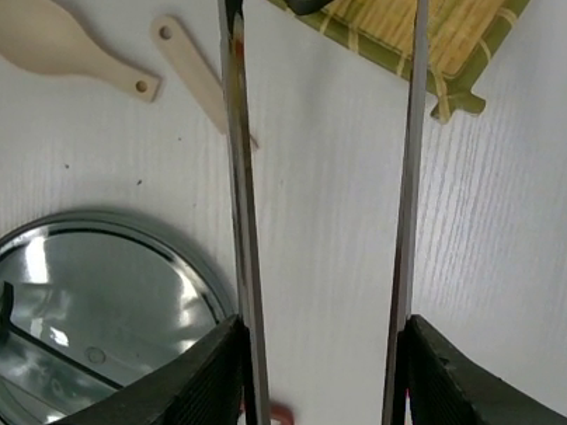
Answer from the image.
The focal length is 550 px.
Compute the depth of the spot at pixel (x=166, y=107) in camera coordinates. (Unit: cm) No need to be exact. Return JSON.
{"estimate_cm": 27}
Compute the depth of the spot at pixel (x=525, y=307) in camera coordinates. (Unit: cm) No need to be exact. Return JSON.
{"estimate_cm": 28}
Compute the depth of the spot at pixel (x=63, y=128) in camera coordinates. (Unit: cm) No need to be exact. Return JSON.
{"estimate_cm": 28}
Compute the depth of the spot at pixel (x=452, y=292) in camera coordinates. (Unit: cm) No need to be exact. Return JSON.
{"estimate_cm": 28}
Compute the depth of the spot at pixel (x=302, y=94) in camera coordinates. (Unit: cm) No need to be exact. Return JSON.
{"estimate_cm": 26}
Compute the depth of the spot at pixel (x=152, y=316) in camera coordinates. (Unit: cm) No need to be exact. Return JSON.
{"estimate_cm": 28}
